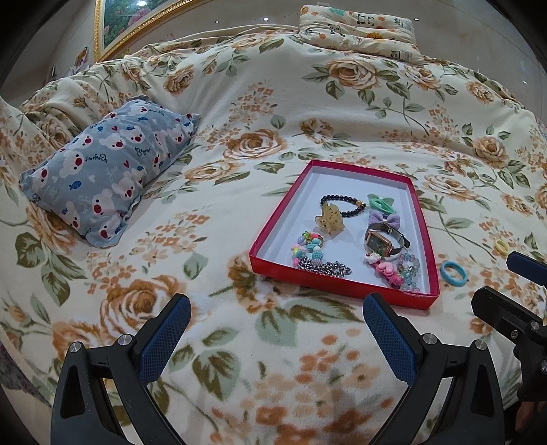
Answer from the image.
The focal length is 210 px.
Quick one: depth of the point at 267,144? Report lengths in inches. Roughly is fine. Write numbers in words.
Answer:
twenty-three inches
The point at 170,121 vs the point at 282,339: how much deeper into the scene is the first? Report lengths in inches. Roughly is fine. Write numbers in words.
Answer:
fifteen inches
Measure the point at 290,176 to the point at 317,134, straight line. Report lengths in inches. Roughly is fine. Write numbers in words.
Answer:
nine inches
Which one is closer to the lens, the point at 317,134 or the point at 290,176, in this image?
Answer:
the point at 290,176
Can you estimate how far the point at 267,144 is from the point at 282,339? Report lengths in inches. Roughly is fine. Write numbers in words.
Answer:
twenty-one inches
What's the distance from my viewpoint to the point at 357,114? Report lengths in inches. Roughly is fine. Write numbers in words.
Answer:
twenty-one inches
